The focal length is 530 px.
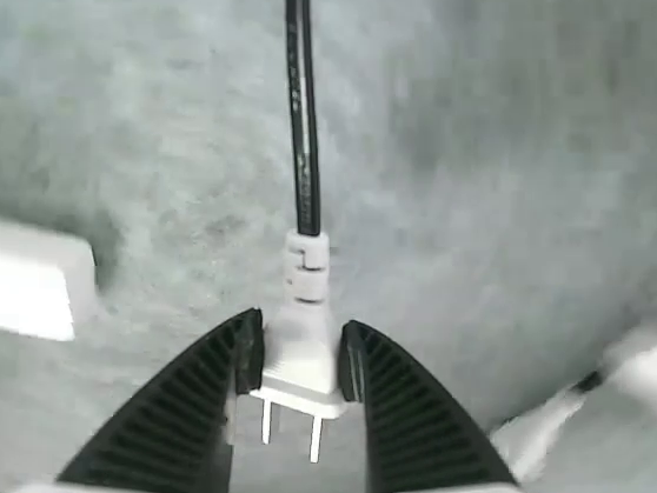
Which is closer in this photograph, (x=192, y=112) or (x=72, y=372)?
(x=192, y=112)

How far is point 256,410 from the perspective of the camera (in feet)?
0.747

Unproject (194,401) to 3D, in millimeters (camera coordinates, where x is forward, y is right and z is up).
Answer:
(98, -25, -29)

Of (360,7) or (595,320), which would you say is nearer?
(360,7)

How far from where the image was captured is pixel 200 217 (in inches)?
7.23

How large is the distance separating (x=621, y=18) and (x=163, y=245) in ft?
0.532

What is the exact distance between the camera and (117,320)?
20.6 centimetres

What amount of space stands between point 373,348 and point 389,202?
72mm

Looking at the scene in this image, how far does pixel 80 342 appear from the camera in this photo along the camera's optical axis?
0.212m

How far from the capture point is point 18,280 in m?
0.172

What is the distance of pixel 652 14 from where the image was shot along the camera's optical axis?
15.4 centimetres

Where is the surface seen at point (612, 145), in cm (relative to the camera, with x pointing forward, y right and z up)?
(17.1, 9.2, 3.3)

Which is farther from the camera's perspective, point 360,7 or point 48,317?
point 48,317

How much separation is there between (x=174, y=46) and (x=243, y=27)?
2.1 cm

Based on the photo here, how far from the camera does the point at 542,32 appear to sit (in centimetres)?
15.6

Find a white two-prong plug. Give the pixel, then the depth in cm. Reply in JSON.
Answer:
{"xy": [296, 365], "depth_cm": 12.3}

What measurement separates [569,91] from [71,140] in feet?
0.517

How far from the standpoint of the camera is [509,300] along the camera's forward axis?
7.85 inches
